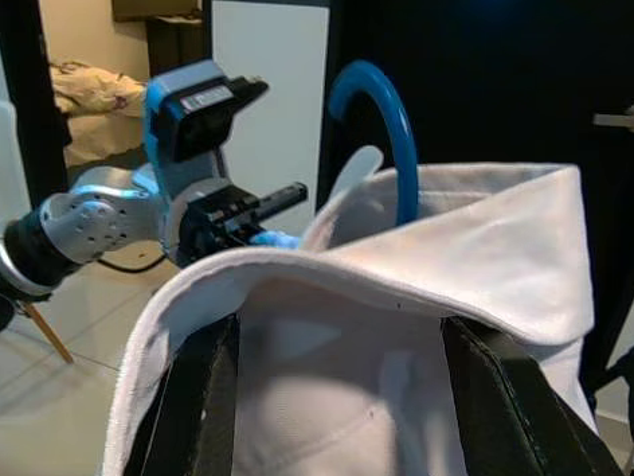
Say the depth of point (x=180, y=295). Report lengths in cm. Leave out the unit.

8.2

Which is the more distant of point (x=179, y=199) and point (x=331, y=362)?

point (x=179, y=199)

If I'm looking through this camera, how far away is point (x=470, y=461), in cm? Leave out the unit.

8.8

